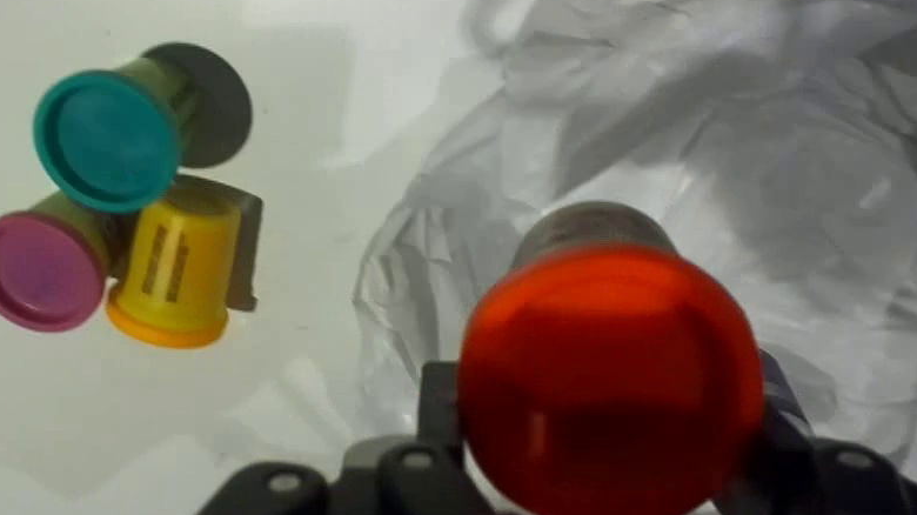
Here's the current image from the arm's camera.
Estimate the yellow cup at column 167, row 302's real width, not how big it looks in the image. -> About 4.1cm.
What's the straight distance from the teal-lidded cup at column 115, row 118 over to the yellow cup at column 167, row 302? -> Close to 7.8cm.
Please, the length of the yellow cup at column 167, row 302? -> I'd say 6.7cm.
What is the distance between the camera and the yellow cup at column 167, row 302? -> About 34.4cm.
